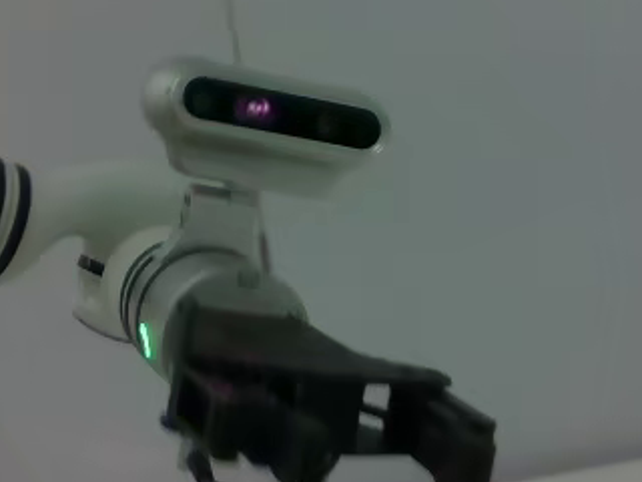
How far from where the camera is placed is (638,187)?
89.0 cm

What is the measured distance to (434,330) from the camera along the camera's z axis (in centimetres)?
86.8

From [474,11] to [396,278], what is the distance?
0.196m

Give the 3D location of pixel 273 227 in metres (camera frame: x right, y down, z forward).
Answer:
(-0.033, -0.009, 0.841)

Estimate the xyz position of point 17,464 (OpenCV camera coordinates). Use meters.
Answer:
(-0.205, 0.151, 0.825)

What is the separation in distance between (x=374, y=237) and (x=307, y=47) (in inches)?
5.52

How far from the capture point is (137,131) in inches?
32.16

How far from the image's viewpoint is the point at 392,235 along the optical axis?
85.7 centimetres

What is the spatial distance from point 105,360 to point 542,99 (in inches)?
14.13

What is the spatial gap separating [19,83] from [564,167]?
1.261ft

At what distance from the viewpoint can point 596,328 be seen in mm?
891

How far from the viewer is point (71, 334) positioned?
0.824 metres

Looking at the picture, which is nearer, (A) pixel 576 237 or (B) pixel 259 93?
(B) pixel 259 93

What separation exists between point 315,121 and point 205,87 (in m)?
0.045

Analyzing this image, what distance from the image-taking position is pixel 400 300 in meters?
0.862

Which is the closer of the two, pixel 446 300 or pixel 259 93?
pixel 259 93

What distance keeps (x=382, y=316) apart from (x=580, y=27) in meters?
0.252

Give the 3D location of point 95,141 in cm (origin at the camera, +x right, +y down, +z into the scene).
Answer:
(-15.0, -6.6, 81.2)

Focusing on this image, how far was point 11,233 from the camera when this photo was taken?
52.8 cm

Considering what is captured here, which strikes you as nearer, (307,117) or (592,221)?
(307,117)

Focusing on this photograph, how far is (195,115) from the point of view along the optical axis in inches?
18.45
